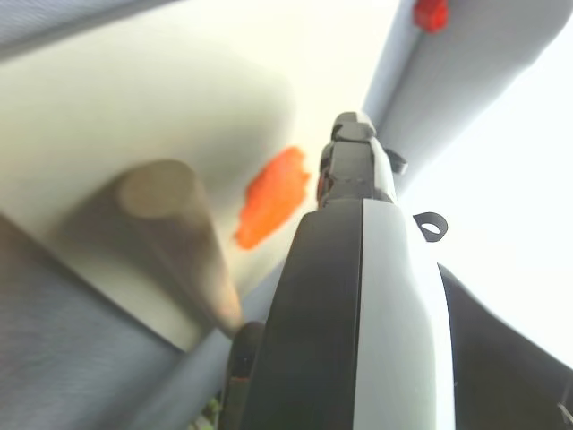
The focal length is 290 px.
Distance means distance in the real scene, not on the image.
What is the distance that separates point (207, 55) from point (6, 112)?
57 millimetres

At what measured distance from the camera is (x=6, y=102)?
0.216ft

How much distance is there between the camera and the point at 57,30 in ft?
0.216

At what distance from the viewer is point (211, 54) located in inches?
3.86

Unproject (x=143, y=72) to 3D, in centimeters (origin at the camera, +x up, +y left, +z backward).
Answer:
(4.6, 4.7, -8.5)

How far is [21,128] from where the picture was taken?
0.233ft

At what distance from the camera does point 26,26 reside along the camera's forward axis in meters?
0.062

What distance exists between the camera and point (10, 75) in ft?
0.208

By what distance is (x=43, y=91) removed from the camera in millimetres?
70

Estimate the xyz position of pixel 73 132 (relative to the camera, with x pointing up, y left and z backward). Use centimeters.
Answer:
(2.7, 6.5, -8.1)

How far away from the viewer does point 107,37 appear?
7.3cm

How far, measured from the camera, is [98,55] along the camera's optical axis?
74mm

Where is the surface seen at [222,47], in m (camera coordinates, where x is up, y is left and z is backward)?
(0.061, 0.028, -0.099)
